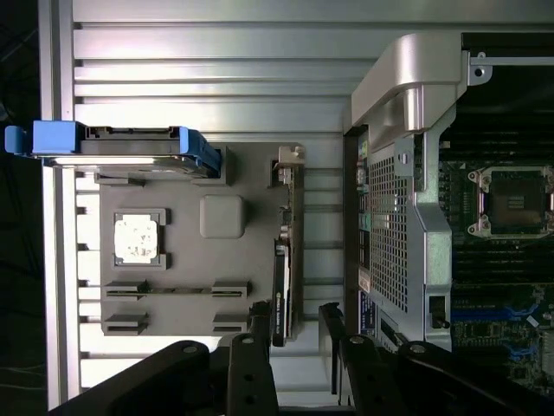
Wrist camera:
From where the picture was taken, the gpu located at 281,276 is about 29.3 centimeters away.
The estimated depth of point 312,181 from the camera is 37.5 centimeters.
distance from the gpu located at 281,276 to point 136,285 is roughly 15.8 centimeters
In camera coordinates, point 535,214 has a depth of 35.4 centimeters.
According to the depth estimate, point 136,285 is 34.6 centimeters from the camera.
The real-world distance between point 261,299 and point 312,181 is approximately 14.0 centimeters.
